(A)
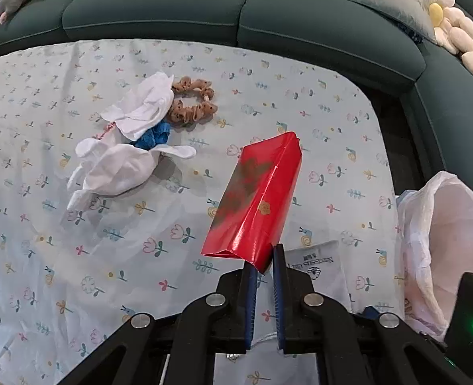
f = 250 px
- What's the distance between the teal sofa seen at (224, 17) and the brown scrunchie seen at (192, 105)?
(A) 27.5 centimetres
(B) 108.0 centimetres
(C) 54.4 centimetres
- (C)
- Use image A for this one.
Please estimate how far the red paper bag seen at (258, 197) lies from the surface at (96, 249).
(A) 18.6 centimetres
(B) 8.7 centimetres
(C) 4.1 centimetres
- (A)
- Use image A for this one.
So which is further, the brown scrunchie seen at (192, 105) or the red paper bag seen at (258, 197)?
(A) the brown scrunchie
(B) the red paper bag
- (A)
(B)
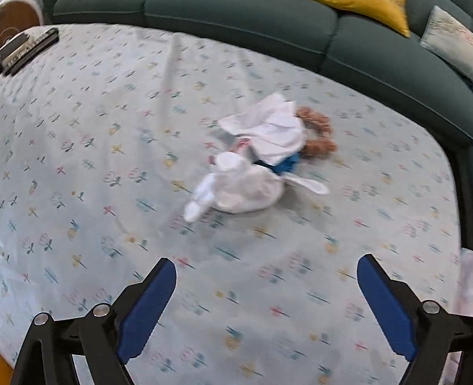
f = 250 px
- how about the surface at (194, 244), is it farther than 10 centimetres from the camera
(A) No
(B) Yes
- (B)
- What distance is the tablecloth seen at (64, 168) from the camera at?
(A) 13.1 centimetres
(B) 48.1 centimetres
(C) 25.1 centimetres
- (C)
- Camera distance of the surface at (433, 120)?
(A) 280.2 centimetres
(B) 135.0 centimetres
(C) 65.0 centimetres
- (C)
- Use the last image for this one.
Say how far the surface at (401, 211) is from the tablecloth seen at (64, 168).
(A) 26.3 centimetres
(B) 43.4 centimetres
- (B)
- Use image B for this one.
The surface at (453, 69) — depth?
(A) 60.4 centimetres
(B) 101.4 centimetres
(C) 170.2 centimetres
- (A)
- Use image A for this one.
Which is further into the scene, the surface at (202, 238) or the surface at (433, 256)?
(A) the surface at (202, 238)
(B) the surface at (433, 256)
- (B)
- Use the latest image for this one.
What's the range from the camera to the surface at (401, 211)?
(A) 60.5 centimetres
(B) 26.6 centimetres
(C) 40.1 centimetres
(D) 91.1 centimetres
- (B)
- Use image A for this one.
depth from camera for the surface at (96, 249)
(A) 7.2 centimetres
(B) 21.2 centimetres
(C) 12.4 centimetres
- (B)
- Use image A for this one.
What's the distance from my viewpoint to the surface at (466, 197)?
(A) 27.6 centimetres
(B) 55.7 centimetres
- (A)
